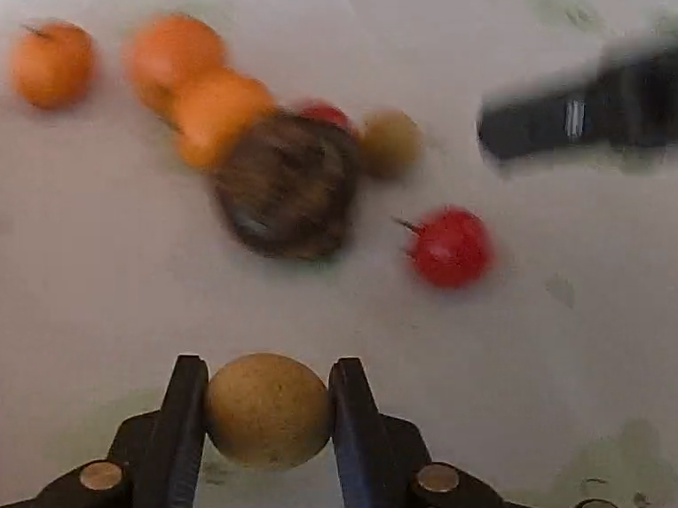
A person stands in front of the camera, facing it. Which of their hands, right or left, is farther from the red fruit at (449, 248)?
=> right
Seen from the camera, does reaching the dark fruit at (287, 184) from its right put the hand between the red fruit at (449, 248) and the dark fruit at (287, 184)?
=> yes
After exchanging the positions of the pale round fruit at (267, 409) and the dark fruit at (287, 184), would the camera see the dark fruit at (287, 184) as the nearer of the two?
=> yes
